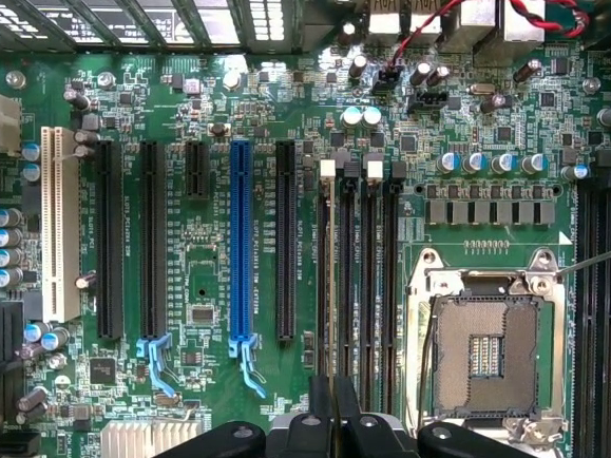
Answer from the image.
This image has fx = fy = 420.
**Is the ram at (330, 280) more than 300 mm from where the picture was taken? Write 1 for yes and 0 for no.**
0

**how far away is the open CPU socket at (485, 344) from the camera in this shot
Answer in millimeters.**
199 mm

**What's the z-distance of the spot at (581, 413) from the camera in millimeters?**
201 mm

**Need depth of the spot at (266, 152) from the camera. Answer in millimeters.**
197 mm

**Let me check the distance from the open CPU socket at (485, 344) to the ram at (330, 280). Answer in millimeters.**
82 mm

**Depth reading at the spot at (376, 75) in millimeters?**
189 mm

**Estimate the distance from the camera to the spot at (172, 175). Answer in millimeters.**
195 mm

**Range to the spot at (455, 343) in millimeters?**
199 mm

